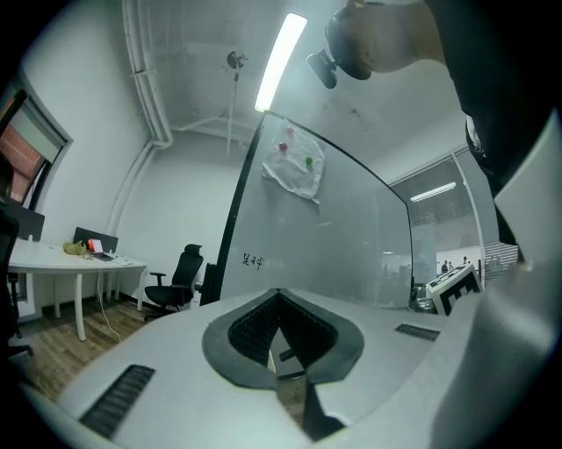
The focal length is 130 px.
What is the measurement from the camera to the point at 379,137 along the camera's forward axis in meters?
1.799

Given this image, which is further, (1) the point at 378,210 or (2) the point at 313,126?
(2) the point at 313,126

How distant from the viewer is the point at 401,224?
69.6cm

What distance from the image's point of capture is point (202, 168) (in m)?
2.161

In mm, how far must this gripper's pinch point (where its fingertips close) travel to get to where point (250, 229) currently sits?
221

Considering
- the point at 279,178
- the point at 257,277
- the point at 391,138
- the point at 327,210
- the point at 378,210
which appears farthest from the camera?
the point at 391,138

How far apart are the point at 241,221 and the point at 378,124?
3.011m

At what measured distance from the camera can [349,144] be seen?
7.709ft

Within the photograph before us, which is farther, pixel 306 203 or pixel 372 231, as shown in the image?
pixel 372 231

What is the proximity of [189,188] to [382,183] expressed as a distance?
262.3cm

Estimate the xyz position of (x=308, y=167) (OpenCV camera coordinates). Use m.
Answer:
(0.100, -0.199, 0.426)

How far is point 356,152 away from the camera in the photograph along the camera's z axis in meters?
2.373

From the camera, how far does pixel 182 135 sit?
2.058 meters

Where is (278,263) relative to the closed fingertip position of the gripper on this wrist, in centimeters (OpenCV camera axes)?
(-1.0, 4.3, 21.3)

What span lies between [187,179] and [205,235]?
1087 mm

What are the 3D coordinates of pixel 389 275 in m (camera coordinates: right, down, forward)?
(0.556, 0.258, 0.533)

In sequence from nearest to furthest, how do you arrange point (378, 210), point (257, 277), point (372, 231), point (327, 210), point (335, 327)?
point (335, 327) < point (257, 277) < point (327, 210) < point (372, 231) < point (378, 210)

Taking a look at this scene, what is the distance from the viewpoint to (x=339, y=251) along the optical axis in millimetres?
412

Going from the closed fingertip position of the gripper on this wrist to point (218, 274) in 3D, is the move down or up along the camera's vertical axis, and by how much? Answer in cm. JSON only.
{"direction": "down", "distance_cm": 5.3}

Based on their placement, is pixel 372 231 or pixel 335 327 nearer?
pixel 335 327

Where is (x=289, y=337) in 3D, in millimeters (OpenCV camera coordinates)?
(7, 84, 81)

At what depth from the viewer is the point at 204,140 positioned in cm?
223.6

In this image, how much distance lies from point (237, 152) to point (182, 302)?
109.02 inches

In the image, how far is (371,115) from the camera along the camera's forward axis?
1627 millimetres

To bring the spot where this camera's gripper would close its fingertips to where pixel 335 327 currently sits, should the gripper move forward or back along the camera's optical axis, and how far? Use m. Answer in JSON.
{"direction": "back", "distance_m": 0.060}

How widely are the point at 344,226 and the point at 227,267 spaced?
1.293 ft

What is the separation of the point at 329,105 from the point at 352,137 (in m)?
0.833
